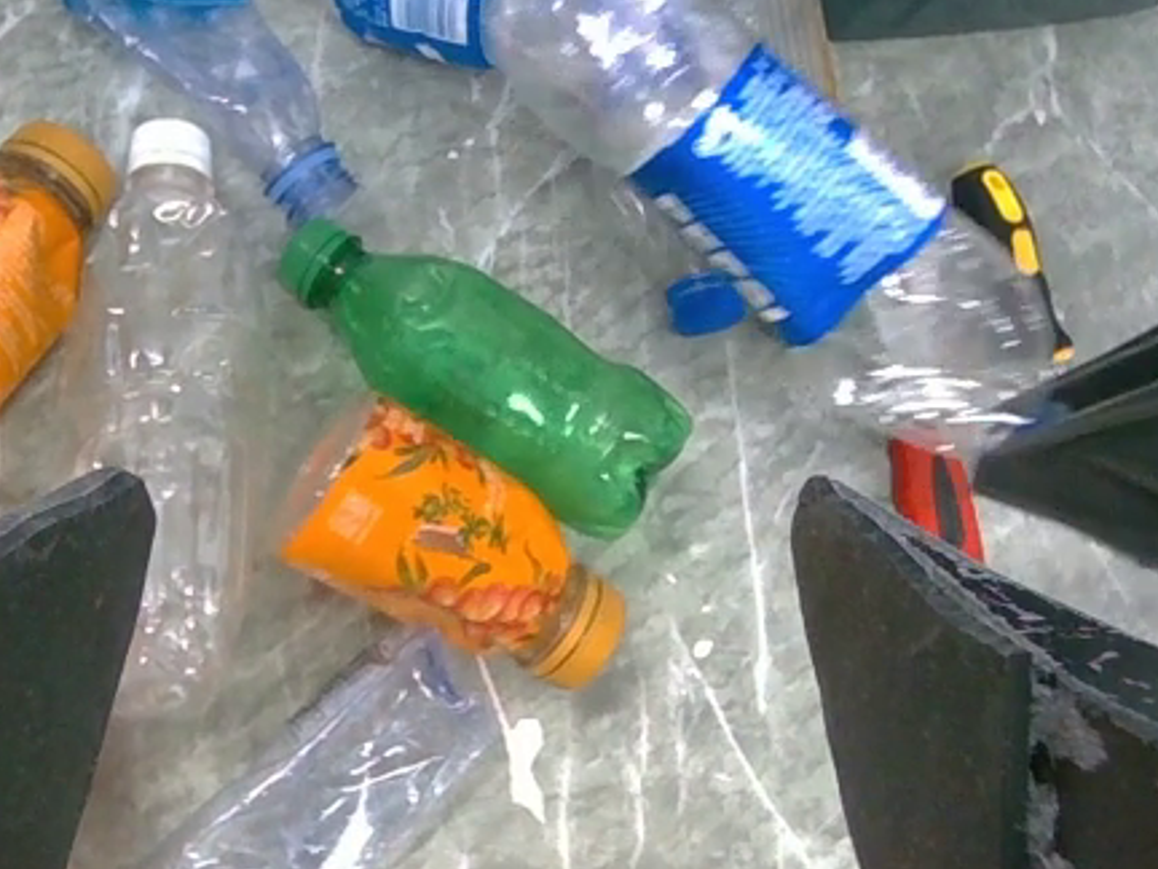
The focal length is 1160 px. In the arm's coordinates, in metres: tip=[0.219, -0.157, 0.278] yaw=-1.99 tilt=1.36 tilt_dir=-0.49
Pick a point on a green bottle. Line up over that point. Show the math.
Green bottle: pixel (561, 414)
Where the gripper would land: (240, 757)
Error right in the image ~ 0.091 m
Error up in the image ~ 0.113 m
Image right, in the arm's axes = (cos(yaw), sin(yaw)) = (cos(-1.99), sin(-1.99)) = (-0.407, -0.913)
Image up, in the arm's axes = (-sin(yaw), cos(yaw)) = (0.913, -0.407)
Move = error right * image right + error up * image up = 0.091 * (-0.407, -0.913) + 0.113 * (0.913, -0.407) = (0.066, -0.129) m
Target = tip + move = (0.219, -0.157) + (0.066, -0.129) = (0.285, -0.286) m
Length of the move = sqrt(0.066**2 + (-0.129)**2) = 0.145 m
Lined up to begin with (within 0.02 m)? 0.145 >= 0.02, so no
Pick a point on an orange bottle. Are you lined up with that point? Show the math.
Orange bottle: pixel (419, 529)
Where the gripper would land: (240, 757)
Error right in the image ~ 0.039 m
Error up in the image ~ 0.061 m
Image right, in the arm's axes = (cos(yaw), sin(yaw)) = (cos(-1.99), sin(-1.99)) = (-0.407, -0.913)
Image up, in the arm's axes = (-sin(yaw), cos(yaw)) = (0.913, -0.407)
Move = error right * image right + error up * image up = 0.039 * (-0.407, -0.913) + 0.061 * (0.913, -0.407) = (0.040, -0.060) m
Target = tip + move = (0.219, -0.157) + (0.040, -0.060) = (0.259, -0.217) m
Length of the move = sqrt(0.040**2 + (-0.060)**2) = 0.072 m
Lined up (within 0.02 m)? 0.072 >= 0.02, so no
